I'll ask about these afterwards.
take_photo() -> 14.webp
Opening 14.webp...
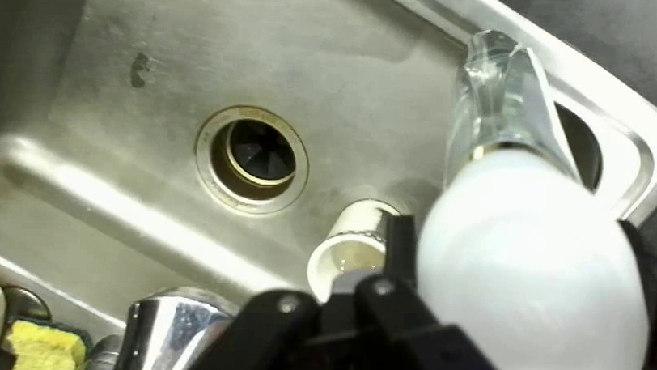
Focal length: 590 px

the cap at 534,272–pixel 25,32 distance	56.3 centimetres
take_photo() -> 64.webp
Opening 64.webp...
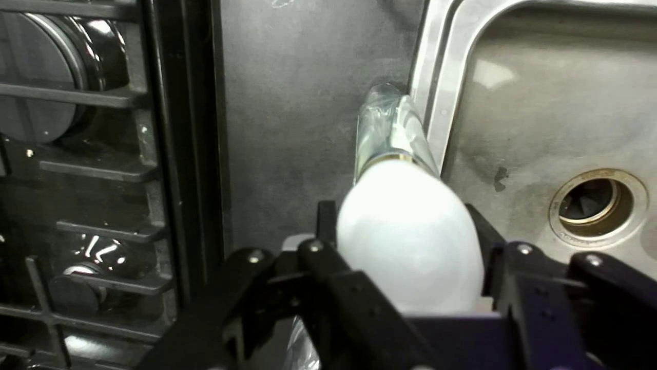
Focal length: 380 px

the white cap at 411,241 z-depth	13.0 centimetres
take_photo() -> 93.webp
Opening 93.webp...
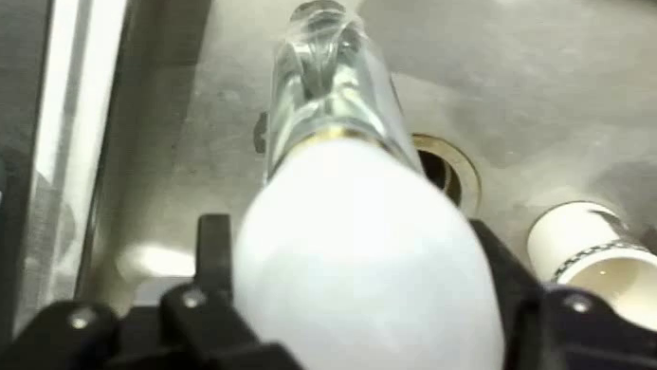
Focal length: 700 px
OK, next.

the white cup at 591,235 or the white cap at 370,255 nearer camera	the white cap
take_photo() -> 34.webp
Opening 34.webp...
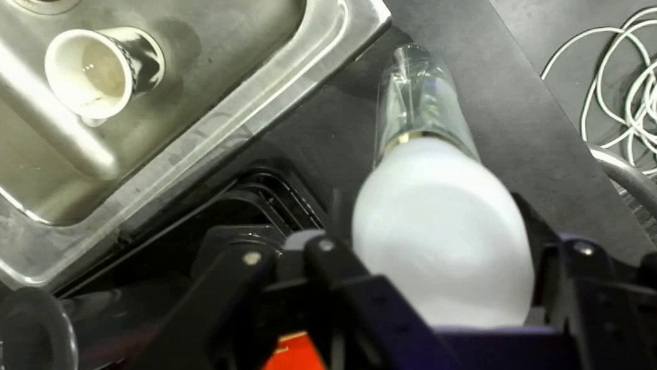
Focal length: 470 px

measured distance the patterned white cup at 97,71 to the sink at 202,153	17.8 centimetres
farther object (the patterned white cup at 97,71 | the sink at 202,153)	the patterned white cup
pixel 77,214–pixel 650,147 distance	131.7 centimetres
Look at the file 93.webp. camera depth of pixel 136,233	57.6 centimetres
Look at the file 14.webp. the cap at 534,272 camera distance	12.4 centimetres
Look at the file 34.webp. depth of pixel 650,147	119.5 centimetres
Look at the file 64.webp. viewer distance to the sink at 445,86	32.9 centimetres
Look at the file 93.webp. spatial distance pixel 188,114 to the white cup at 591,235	31.6 centimetres
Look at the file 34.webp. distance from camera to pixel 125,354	35.0 centimetres
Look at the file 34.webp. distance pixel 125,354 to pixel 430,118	29.9 centimetres
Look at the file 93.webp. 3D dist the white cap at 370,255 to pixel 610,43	46.2 centimetres
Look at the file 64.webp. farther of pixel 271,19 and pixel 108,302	pixel 108,302
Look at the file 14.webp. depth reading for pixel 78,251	59.9 centimetres
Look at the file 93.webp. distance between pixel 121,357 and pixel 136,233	48.5 centimetres
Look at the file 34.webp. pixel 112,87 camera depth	50.0 centimetres
